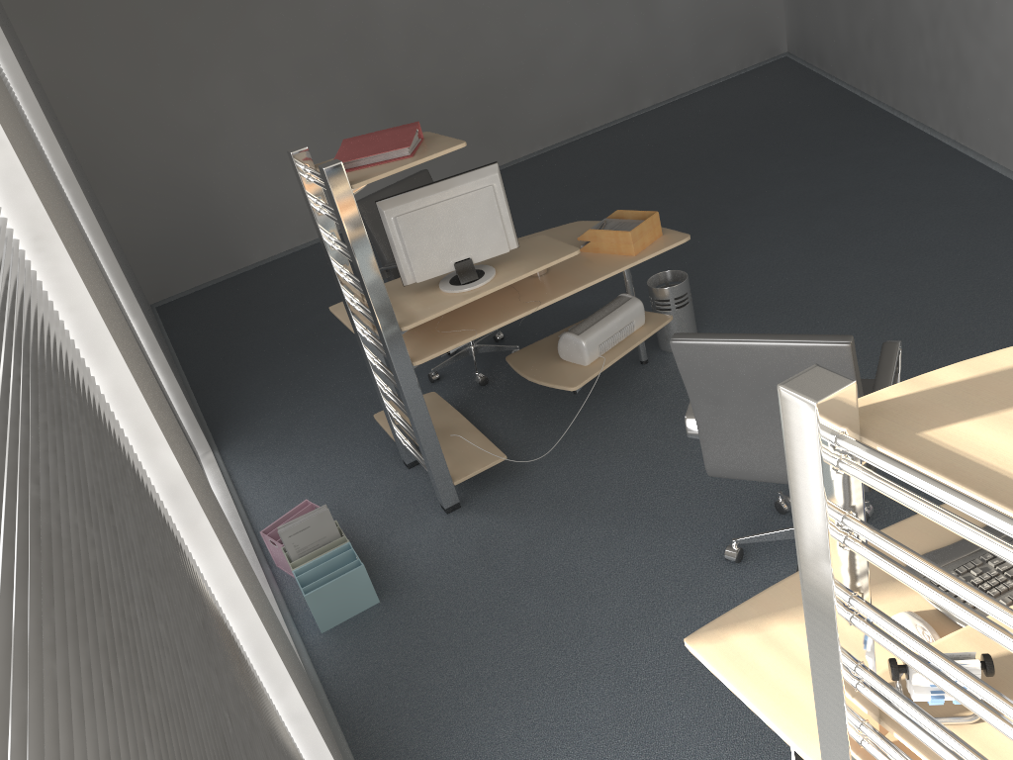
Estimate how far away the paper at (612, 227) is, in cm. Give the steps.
Endpoints: (584, 233), (643, 235)
Real size ≈ 27.2 cm
Size in pixels = √((643 − 584)² + (235 − 233)²) = 59 px
Focal length ≈ 880 px
Depth = focal length × real size ÷ size in pixels = 880 × 27.2 ÷ 59 = 405.7 cm
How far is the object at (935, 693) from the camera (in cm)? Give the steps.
Endpoints: (889, 671), (995, 671)
Real size ≈ 17.2 cm
Size in pixels = 995 − 889 = 106 px
Depth = focal length × real size ÷ size in pixels = 880 × 17.2 ÷ 106 = 142.8 cm
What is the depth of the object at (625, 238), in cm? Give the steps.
Endpoints: (579, 236), (661, 236)
Real size ≈ 37.3 cm
Size in pixels = 661 − 579 = 82 px
Depth = focal length × real size ÷ size in pixels = 880 × 37.3 ÷ 82 = 400.3 cm
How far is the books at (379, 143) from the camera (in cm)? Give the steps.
Endpoints: (335, 158), (422, 136)
Real size ≈ 34.6 cm
Size in pixels = √((422 − 335)² + (158 − 136)²) = 90 px
Depth = focal length × real size ÷ size in pixels = 880 × 34.6 ÷ 90 = 338.3 cm
